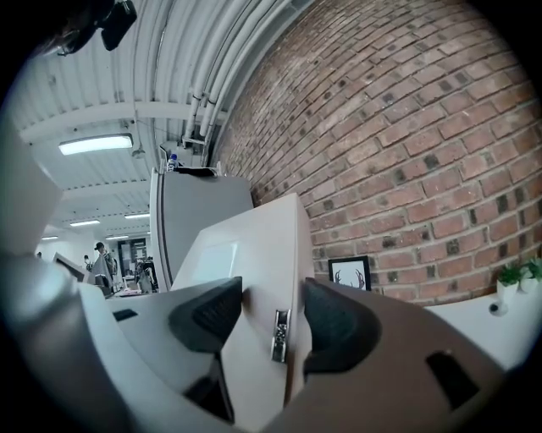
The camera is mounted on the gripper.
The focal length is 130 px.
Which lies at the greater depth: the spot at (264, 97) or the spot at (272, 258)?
the spot at (264, 97)

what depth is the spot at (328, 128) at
42.5 centimetres

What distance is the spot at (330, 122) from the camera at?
41.2 centimetres

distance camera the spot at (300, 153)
55.4 centimetres

